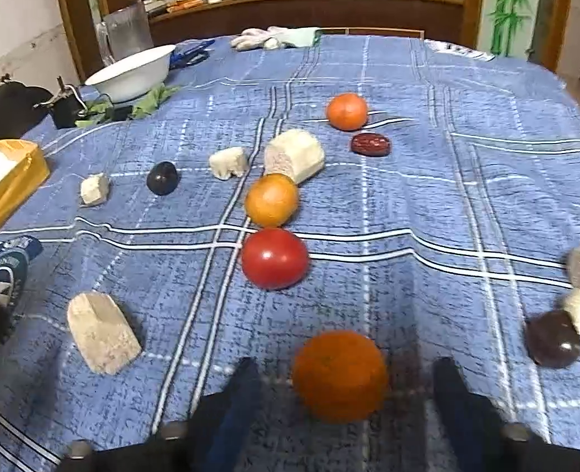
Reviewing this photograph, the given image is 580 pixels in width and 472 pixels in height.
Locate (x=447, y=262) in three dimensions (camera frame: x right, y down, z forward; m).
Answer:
(0.083, 0.013, 0.168)

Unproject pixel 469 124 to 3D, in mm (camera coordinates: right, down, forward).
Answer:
(163, -110, 279)

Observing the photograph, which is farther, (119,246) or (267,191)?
(119,246)

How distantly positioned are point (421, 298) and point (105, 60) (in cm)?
71.4

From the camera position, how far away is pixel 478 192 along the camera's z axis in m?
0.206

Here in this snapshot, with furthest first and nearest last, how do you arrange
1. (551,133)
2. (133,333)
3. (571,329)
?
(551,133) > (133,333) > (571,329)

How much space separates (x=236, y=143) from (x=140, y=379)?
0.669 ft

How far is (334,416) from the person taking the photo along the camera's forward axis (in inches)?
4.17

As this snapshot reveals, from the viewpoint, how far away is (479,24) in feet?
2.264

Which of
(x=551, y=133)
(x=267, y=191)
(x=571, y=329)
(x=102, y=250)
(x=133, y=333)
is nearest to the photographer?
(x=571, y=329)

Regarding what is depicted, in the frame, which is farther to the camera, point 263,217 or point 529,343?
point 263,217

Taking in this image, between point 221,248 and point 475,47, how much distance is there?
93.0 centimetres

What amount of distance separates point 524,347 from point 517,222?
0.307 feet

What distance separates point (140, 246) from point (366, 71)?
349 millimetres

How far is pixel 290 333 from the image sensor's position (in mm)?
151

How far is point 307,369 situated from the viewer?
0.113 meters

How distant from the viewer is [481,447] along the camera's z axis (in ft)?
0.191

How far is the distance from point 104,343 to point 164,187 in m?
0.138

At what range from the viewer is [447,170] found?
228 mm

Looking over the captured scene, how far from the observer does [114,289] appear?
0.608 feet

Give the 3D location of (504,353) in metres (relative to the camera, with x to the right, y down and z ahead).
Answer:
(0.095, 0.051, 0.125)

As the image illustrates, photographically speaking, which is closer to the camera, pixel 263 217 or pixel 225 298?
pixel 225 298

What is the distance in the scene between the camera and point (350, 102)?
0.891 feet
